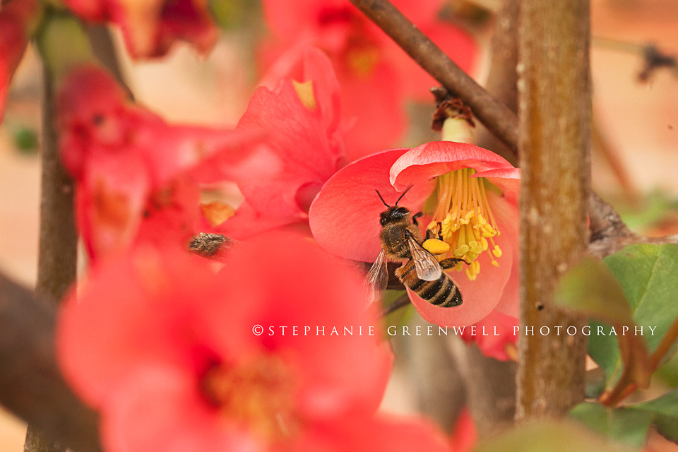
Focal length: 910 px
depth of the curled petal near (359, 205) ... 4.0 inches
